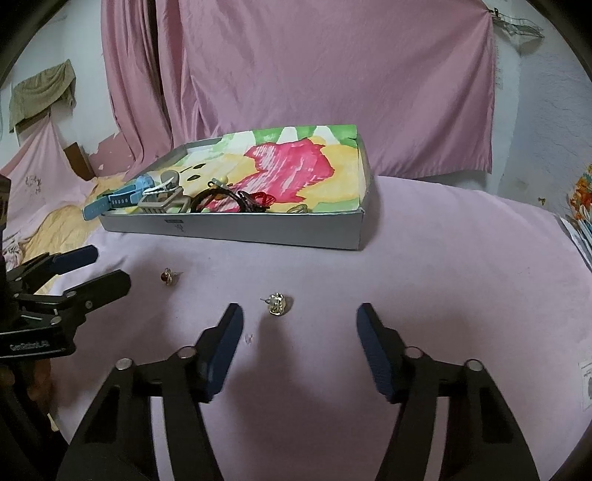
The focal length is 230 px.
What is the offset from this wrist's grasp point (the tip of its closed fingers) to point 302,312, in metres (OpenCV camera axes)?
(0.002, 0.004, 0.014)

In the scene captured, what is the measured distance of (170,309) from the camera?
0.485 ft

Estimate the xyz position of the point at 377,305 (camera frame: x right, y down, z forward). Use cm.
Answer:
(5.3, 3.7, 14.1)

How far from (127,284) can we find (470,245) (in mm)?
288

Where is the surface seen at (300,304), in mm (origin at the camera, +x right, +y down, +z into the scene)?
(2, 36, 147)

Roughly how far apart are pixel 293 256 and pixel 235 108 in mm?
911

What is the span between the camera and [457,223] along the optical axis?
0.635 feet

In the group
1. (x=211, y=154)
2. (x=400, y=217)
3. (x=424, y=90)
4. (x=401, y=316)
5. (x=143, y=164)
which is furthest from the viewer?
(x=143, y=164)

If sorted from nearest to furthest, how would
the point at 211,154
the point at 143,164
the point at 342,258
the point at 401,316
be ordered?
the point at 401,316, the point at 342,258, the point at 211,154, the point at 143,164

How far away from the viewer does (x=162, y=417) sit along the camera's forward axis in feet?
0.30

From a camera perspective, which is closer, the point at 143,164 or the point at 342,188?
the point at 342,188

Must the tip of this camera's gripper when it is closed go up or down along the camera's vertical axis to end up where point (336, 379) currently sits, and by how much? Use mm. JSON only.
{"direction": "down", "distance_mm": 35}

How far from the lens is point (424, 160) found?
0.83 meters

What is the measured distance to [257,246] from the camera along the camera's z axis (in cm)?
18.9

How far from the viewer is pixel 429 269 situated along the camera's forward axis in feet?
0.51

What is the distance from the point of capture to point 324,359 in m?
0.12

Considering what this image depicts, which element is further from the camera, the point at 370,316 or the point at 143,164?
the point at 143,164

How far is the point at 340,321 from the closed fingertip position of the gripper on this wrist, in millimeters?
27

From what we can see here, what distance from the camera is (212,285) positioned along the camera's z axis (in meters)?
0.16

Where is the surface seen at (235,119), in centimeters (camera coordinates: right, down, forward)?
(-26.6, -55.5, 83.2)

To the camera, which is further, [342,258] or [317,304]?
[342,258]

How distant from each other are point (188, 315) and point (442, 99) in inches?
41.81

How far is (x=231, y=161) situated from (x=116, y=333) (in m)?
0.30

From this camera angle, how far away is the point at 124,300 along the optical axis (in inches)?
6.06

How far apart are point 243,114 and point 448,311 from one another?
3.240 ft

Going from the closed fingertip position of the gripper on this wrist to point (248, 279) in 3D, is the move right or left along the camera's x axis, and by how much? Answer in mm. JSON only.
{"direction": "left", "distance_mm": 37}

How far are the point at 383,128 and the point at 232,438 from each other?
1.01 meters
